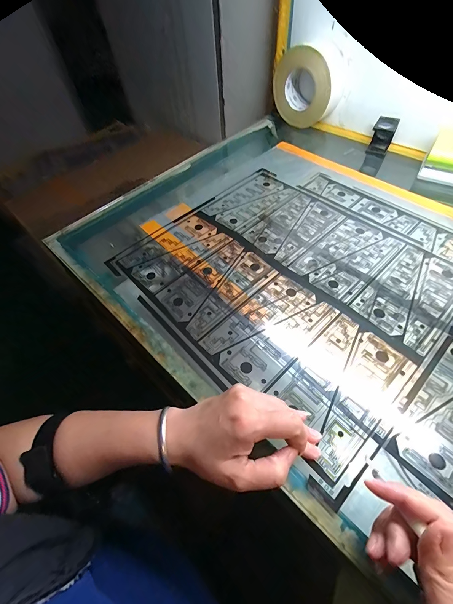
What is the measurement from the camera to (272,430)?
20.8 centimetres

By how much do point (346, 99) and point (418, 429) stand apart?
65.1 cm

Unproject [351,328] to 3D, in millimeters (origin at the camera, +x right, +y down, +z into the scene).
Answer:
(150, 32, 322)

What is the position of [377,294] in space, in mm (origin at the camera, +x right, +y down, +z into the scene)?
(197, -9, 348)

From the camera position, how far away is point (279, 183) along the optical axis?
509 millimetres

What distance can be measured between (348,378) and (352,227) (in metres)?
0.25

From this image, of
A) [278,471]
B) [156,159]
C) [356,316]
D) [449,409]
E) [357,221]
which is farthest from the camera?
[156,159]

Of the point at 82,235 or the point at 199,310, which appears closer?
the point at 199,310

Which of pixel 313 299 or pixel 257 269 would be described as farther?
pixel 257 269

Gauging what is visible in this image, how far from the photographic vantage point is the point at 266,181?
1.688 ft

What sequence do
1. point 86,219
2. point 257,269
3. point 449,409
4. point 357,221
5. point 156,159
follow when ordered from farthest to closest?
1. point 156,159
2. point 86,219
3. point 357,221
4. point 257,269
5. point 449,409

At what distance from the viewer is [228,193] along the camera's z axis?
0.50 meters

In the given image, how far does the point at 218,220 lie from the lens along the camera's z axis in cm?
45.1

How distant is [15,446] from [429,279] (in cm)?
51.5

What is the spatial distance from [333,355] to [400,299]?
4.92 inches

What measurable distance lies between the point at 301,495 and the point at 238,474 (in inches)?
2.91

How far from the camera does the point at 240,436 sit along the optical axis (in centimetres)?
20.7

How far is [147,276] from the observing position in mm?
388

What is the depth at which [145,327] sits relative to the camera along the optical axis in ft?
1.14

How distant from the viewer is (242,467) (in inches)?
8.31

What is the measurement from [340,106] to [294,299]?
51.5cm

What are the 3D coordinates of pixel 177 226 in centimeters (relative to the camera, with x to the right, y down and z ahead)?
(-8.2, -12.8, 44.9)

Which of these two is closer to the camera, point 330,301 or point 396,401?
point 396,401
